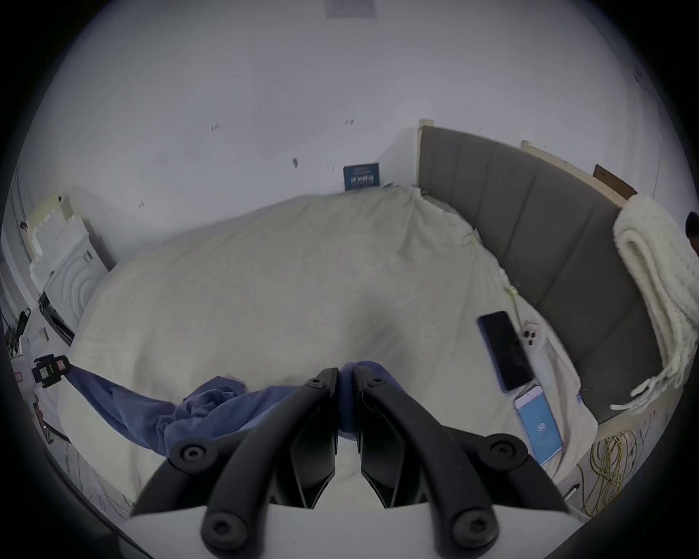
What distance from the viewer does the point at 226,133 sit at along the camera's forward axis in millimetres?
678

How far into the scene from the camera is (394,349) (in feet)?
1.157

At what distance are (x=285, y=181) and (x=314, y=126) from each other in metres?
0.301

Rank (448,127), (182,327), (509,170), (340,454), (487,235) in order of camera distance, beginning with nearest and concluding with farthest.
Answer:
(340,454) < (509,170) < (182,327) < (487,235) < (448,127)

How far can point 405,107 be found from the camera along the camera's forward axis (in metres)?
0.724

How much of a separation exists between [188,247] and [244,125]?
600 mm

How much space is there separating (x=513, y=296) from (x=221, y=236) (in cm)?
99.9

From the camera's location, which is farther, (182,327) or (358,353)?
(182,327)

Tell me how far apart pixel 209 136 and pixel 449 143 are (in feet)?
3.348

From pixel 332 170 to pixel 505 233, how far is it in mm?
798

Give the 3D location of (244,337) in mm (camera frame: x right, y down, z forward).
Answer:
(-226, 124, 396)

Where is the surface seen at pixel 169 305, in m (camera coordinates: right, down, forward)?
(-0.557, 0.079, 0.478)

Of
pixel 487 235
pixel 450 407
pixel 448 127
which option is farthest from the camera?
pixel 448 127

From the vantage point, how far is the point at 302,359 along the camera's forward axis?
35.7 cm

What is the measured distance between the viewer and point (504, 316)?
1.155 ft

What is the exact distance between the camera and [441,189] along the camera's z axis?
691 mm

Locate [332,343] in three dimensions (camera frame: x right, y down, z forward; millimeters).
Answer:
(-32, 119, 375)

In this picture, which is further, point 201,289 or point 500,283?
point 201,289

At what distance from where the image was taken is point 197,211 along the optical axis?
0.889 meters

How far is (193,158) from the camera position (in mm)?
702

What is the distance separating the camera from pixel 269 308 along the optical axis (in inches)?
17.60

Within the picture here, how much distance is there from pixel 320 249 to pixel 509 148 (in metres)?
0.582

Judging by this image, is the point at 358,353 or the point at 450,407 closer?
the point at 450,407
